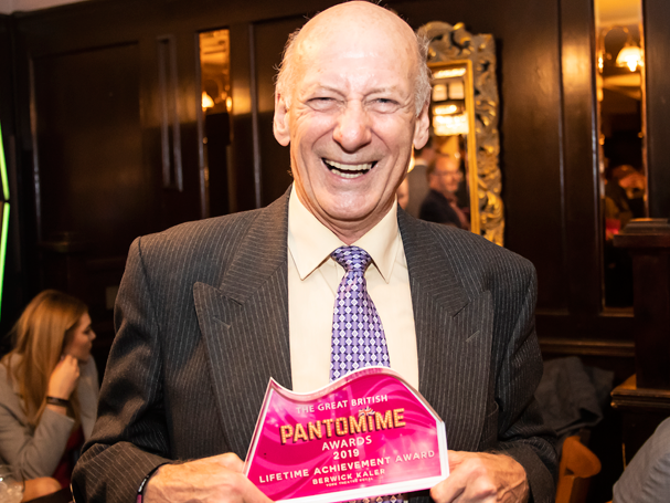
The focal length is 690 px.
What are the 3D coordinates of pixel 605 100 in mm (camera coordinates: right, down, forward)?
(1404, -785, 3534)

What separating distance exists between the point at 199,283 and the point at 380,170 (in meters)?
0.37

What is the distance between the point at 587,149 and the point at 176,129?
2642 mm

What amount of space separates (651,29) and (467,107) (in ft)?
3.22

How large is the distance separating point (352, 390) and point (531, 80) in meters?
3.10

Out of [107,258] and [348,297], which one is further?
[107,258]

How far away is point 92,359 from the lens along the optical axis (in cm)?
368

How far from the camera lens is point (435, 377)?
3.91 ft

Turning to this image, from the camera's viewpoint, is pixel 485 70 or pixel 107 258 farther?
pixel 107 258

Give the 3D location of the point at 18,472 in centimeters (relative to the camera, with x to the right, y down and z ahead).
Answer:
(-102, 71, 225)

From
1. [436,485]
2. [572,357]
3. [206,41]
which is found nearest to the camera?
[436,485]

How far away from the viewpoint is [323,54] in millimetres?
1179

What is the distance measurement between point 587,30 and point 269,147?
1997 millimetres

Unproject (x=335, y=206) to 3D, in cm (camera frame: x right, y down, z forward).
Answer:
(0, -8, 120)

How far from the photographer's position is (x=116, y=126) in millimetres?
4935

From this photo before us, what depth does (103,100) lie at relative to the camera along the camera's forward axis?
4973mm

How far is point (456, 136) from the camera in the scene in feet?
12.5

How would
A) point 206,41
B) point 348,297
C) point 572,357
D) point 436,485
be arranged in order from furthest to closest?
point 206,41 → point 572,357 → point 348,297 → point 436,485

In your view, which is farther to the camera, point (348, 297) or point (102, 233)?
point (102, 233)

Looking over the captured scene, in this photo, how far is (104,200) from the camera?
197 inches

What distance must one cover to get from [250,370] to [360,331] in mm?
199

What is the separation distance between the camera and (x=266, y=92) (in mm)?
4390

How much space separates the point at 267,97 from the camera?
14.4 feet
